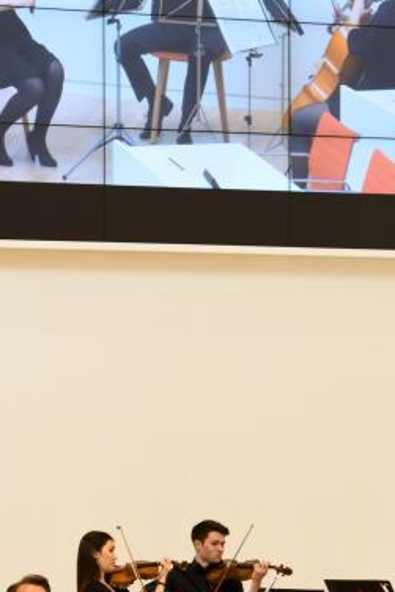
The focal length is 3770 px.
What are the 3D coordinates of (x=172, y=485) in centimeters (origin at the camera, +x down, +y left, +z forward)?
(113, 15, 2243)

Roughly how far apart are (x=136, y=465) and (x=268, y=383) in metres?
1.06

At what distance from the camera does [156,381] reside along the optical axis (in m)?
22.6

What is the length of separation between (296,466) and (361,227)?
1514mm

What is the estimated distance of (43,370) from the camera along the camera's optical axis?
22254 mm

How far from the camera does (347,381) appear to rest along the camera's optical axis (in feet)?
75.7

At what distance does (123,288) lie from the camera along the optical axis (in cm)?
2254

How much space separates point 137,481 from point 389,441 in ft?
5.69

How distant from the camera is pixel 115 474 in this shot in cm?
2229

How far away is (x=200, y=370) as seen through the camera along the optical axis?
2270 cm

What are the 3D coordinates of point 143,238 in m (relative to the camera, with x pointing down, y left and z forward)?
(-0.34, 0.32, 22.31)

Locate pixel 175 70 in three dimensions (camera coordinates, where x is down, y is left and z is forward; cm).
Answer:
(-135, 13, 2252)

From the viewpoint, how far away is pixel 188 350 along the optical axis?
22668 millimetres

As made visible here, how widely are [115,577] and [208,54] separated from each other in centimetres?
425

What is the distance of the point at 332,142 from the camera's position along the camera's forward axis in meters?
22.9

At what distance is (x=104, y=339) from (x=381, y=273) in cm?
195

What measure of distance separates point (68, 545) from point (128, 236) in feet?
6.09

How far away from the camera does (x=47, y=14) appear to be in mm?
22171
